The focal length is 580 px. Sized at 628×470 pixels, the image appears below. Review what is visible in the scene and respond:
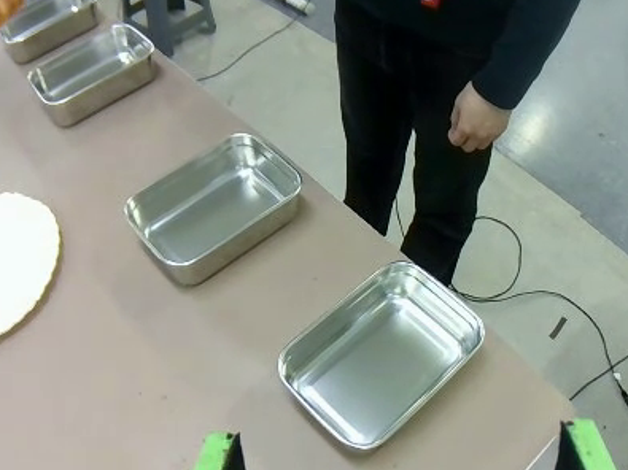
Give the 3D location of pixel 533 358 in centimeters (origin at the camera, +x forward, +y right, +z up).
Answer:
(152.0, 62.0, -34.5)

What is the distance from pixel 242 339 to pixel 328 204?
0.203 metres

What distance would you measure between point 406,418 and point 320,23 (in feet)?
7.643

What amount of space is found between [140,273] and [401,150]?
75.1 cm

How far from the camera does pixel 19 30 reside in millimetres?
962

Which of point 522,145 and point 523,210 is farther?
point 522,145

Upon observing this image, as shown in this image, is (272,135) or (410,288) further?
(272,135)

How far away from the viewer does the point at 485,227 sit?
1801mm

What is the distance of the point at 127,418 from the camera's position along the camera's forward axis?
54.0 cm

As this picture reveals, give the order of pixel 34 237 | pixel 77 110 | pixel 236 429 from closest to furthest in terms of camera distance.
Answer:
pixel 236 429 < pixel 34 237 < pixel 77 110

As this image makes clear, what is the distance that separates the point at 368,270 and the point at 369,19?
485 mm

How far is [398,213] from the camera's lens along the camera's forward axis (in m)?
1.874

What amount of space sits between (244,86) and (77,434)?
190.9 centimetres

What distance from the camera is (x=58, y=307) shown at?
2.027 feet

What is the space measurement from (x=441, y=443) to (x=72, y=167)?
0.592 meters

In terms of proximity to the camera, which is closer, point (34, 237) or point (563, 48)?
point (34, 237)

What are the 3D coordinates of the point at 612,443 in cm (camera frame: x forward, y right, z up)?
(134.6, 81.1, -56.5)

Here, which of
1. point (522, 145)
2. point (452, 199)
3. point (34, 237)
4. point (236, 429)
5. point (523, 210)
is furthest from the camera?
point (522, 145)

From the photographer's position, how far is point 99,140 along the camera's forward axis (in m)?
0.780

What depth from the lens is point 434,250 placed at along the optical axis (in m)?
1.354

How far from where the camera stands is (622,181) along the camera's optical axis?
1937mm

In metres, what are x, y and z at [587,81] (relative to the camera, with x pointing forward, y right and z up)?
(2.307, 1.199, 0.708)

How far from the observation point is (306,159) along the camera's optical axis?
2.010 meters
